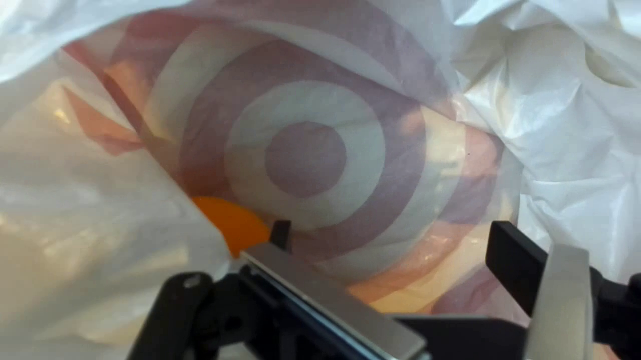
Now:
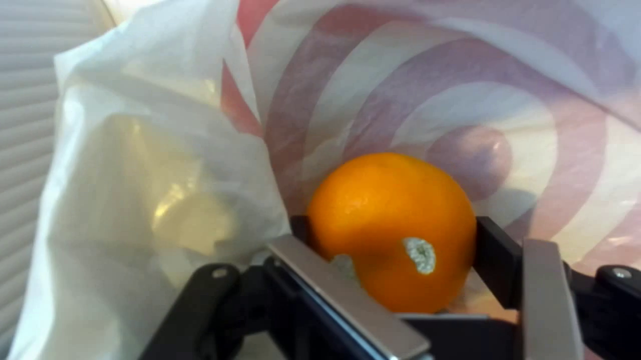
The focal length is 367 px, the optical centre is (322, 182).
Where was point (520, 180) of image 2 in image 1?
[357, 170]
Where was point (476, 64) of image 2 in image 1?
[295, 64]
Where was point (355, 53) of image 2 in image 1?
[175, 58]
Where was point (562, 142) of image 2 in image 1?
[386, 132]
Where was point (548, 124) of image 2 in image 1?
[370, 117]
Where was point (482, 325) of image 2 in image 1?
on the gripper
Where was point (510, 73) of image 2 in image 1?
[327, 71]
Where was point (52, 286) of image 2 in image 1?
out of view
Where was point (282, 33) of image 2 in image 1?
[95, 41]
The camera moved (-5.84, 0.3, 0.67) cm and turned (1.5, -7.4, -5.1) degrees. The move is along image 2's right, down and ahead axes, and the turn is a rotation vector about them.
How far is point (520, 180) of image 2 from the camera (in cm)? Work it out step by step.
Match in image 1: (357, 170)
Lens distortion: small
With the camera's turn undone = (357, 170) rotated by (-1.5, 7.4, 5.1) degrees = (406, 185)
Disparity in x = 406 - 520 = -114 px
Pixels from centre = 406 - 322 = 84 px
Depth = (focal length * move right - pixels from centre * move ahead) / disparity = (367 * (-5.84) - 84 * 0.67) / (-114) = (-2143.28 - 56.28) / (-114) = -2199.56 / (-114) = 19.3 cm
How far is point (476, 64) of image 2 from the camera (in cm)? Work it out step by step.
Match in image 1: (295, 64)
Lens distortion: small
With the camera's turn undone = (295, 64) rotated by (-1.5, 7.4, 5.1) degrees = (353, 75)
Disparity in x = 353 - 476 = -123 px
Pixels from centre = 353 - 322 = 31 px
Depth = (focal length * move right - pixels from centre * move ahead) / disparity = (367 * (-5.84) - 31 * 0.67) / (-123) = (-2143.28 - 20.77) / (-123) = -2164.05 / (-123) = 17.6 cm
